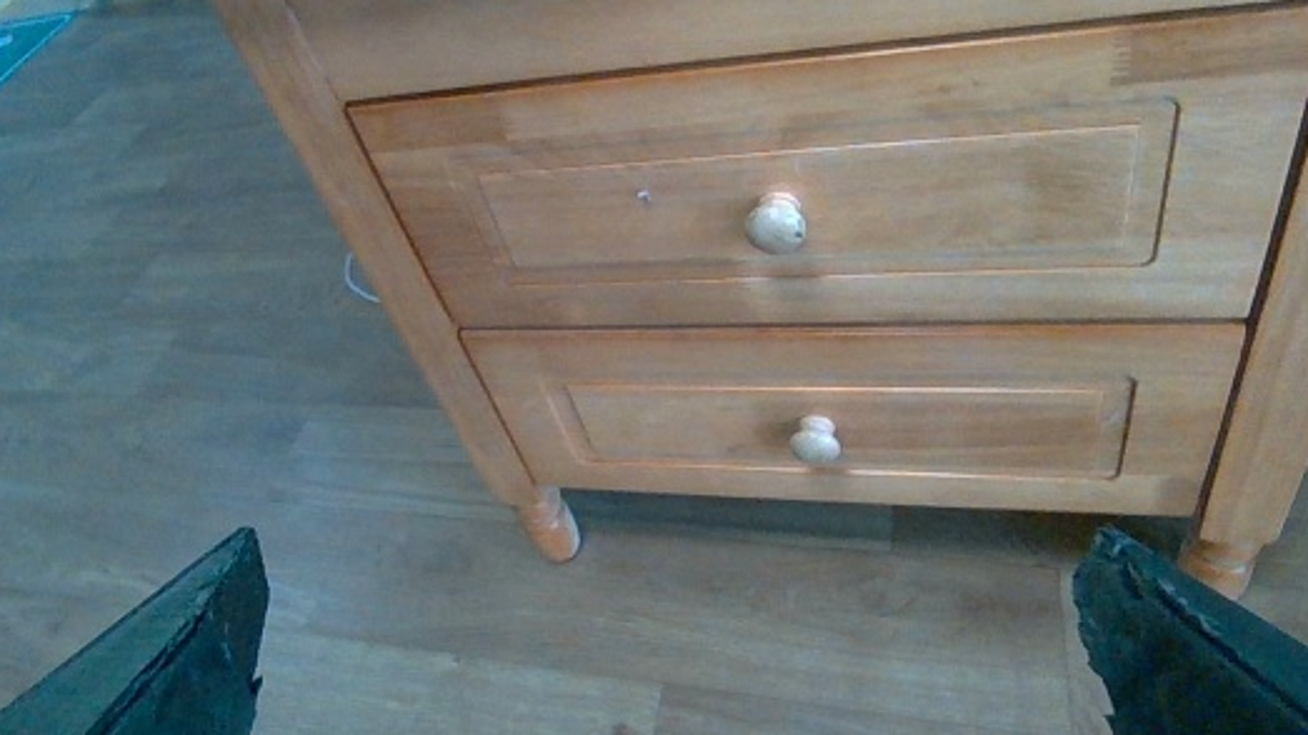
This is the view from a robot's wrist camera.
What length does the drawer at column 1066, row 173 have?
Around 369 mm
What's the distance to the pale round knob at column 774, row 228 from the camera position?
Around 415 mm
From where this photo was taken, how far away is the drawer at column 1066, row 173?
Around 384 mm
